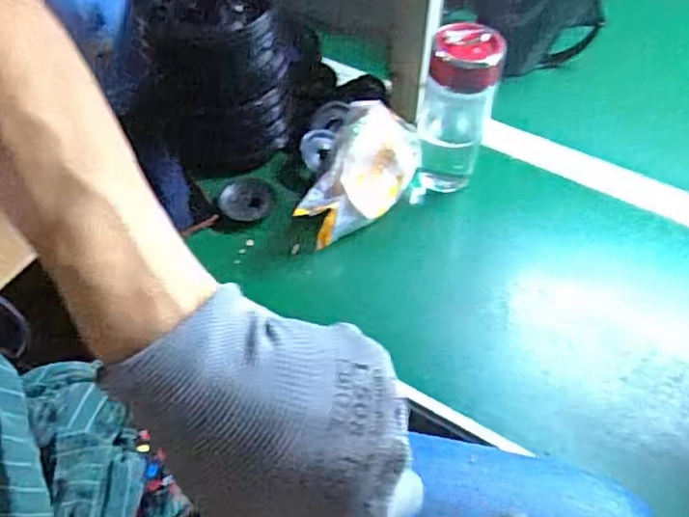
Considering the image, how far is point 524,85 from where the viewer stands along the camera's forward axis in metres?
0.887

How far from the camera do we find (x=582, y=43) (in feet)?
2.903

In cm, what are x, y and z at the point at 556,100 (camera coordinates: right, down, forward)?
(30.2, -22.5, 90.1)

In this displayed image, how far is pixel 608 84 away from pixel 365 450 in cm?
82.5

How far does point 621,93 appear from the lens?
0.905 m

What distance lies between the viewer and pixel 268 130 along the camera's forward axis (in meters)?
0.698

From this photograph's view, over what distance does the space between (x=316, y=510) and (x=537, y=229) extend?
51.1 cm

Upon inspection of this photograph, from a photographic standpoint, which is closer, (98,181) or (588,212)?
(98,181)

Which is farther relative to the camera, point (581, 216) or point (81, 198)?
point (581, 216)

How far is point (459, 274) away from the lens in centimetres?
64.9

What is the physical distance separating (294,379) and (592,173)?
62.7 centimetres

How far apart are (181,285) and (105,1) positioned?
527 millimetres

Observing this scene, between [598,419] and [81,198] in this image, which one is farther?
[598,419]

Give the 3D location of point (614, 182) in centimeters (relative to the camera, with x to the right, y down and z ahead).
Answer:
(32.1, -9.0, 75.3)

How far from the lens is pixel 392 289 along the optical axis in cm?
62.4

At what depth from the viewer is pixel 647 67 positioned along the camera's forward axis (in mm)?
897

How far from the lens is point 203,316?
23.7cm

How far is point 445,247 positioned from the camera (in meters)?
0.670

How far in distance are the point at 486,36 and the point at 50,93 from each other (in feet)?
1.461

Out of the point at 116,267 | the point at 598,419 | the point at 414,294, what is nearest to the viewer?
the point at 116,267

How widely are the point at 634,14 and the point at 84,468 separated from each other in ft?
2.906

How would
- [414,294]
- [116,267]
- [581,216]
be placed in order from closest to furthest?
[116,267]
[414,294]
[581,216]

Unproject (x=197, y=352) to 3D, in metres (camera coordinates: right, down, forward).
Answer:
(-0.053, 0.034, 0.230)
